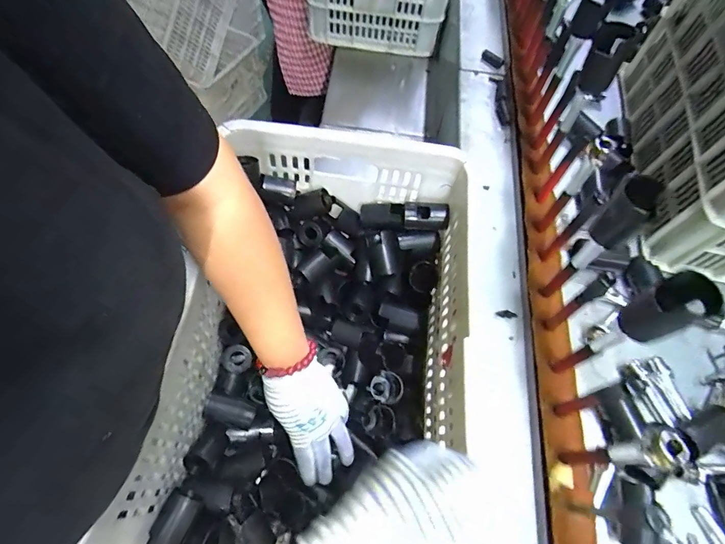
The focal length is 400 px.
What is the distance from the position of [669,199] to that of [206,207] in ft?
1.954

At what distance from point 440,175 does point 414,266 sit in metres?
0.136

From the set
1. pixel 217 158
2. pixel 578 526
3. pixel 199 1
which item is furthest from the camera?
pixel 199 1

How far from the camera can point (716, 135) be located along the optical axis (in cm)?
50.7

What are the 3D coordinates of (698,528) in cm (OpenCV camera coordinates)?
(37.1, 28.3, 44.5)

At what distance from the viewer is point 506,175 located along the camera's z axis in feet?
2.175

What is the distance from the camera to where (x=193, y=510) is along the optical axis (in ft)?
1.524

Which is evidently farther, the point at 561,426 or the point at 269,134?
the point at 269,134

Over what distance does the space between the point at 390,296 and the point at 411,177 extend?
180mm

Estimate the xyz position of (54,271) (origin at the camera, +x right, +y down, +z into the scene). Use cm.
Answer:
(-18.9, -0.1, 24.8)

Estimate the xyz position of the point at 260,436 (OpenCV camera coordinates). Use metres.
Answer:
(-0.144, 0.232, 0.572)

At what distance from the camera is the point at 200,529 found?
47.1 cm

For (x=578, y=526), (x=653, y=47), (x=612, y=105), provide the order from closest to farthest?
(x=578, y=526) < (x=653, y=47) < (x=612, y=105)

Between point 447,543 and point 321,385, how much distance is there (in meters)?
0.279

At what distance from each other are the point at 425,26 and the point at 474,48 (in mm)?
209

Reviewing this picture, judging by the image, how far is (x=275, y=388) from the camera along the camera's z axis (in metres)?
0.479

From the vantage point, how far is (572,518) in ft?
1.407

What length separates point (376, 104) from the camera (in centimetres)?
101.0

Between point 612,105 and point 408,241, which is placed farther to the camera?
point 612,105

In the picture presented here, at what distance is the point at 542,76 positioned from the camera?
68.4 centimetres

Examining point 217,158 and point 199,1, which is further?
point 199,1

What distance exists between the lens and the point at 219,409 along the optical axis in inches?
21.47

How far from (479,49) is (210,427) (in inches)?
32.00
